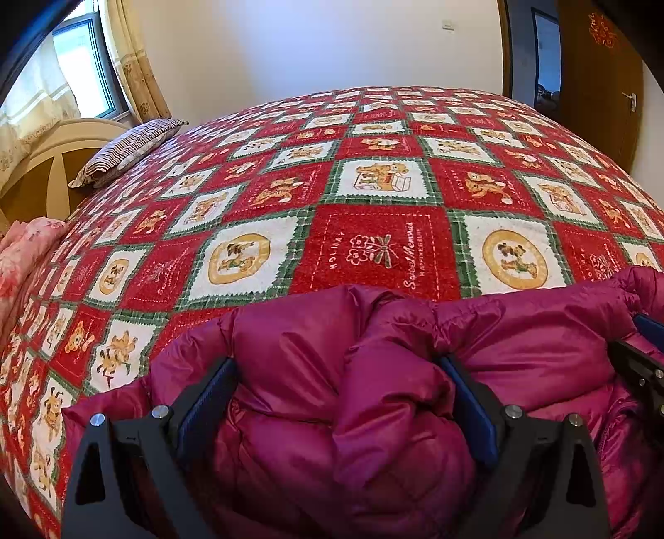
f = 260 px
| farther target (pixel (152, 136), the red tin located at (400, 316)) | not found |
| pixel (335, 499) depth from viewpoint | 64 mm |
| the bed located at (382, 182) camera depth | 203 mm |
